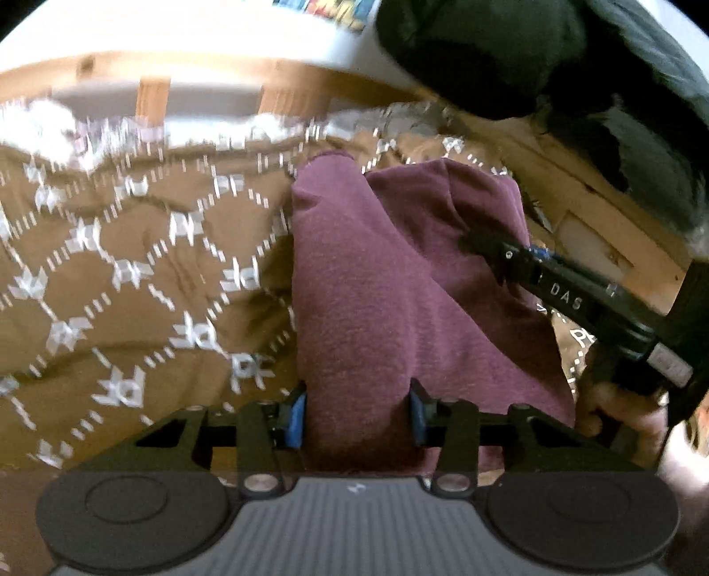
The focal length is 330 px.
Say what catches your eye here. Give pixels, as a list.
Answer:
- maroon garment (390,283)

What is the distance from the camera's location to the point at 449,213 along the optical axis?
221 millimetres

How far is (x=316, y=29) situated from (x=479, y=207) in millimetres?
467

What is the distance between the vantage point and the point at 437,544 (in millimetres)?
43

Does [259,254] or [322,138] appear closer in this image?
[259,254]

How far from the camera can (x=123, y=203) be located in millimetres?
234

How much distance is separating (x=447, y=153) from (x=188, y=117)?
373mm

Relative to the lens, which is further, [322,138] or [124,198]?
[322,138]

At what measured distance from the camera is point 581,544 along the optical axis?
34 mm

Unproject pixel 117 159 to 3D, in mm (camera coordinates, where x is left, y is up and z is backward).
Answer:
(262, 161, -260)

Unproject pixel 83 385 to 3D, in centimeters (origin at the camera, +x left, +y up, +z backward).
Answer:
(17.6, -5.0, -15.2)

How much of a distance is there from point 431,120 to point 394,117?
0.189 feet

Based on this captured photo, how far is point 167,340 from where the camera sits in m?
0.200

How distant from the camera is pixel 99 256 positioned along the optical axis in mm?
209

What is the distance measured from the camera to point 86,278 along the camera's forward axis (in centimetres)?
19.2

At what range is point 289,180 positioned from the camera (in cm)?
32.5

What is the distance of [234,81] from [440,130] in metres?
0.316

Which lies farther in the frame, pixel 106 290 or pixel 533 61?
pixel 533 61
